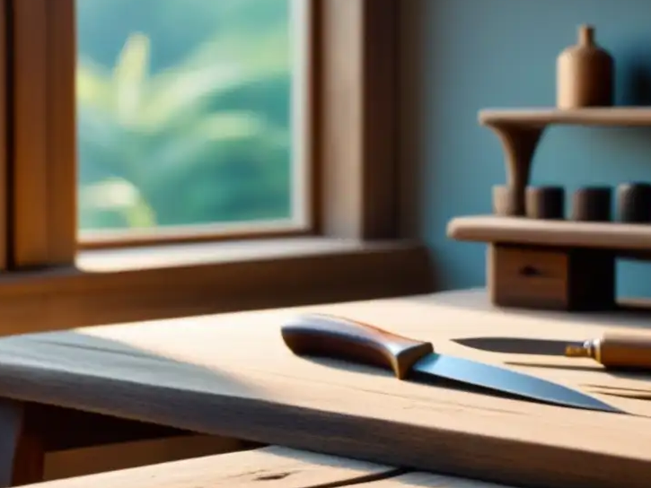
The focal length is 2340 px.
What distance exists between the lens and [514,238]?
3.44m

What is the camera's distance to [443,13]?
4.48 metres

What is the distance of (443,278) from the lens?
4551 mm

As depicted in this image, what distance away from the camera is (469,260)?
14.6ft

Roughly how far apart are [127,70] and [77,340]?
142 centimetres

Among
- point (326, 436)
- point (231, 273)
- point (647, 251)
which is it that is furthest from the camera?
point (231, 273)

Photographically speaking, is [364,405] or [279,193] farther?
[279,193]

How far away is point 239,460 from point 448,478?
0.19 m

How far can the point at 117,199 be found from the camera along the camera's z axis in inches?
165

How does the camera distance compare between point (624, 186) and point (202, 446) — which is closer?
point (624, 186)

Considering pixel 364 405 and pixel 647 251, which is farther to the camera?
pixel 647 251

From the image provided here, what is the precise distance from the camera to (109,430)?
108 inches

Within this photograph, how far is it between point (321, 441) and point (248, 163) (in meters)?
2.39

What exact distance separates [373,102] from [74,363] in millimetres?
2086

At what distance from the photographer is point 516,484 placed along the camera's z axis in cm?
199

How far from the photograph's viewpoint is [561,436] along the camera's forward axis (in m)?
1.99

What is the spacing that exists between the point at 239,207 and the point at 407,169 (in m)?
0.35

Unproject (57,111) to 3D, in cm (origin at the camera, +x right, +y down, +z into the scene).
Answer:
(-44, -22, 382)

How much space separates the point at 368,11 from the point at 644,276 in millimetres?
879

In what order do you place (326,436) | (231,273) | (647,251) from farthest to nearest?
(231,273) → (647,251) → (326,436)

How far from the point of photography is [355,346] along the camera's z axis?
2.58 metres

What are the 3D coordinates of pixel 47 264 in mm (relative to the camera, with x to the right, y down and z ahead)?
(-456, 33, 3844)

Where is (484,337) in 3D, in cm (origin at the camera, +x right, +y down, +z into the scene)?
(19, 11, 283)
